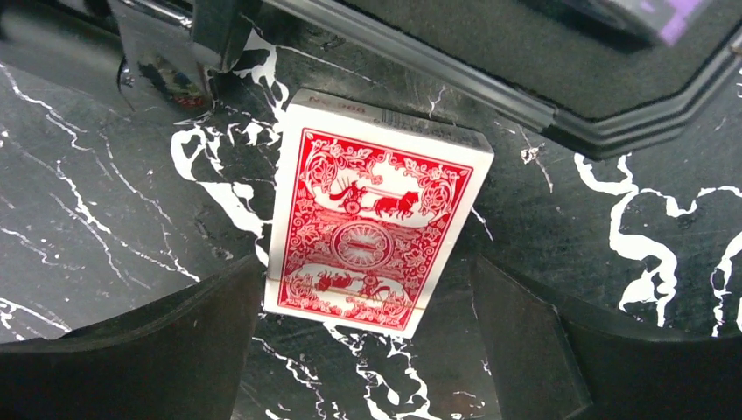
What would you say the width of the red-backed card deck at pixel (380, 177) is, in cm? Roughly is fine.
6 cm
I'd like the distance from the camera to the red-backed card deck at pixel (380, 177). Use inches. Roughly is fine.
5 in
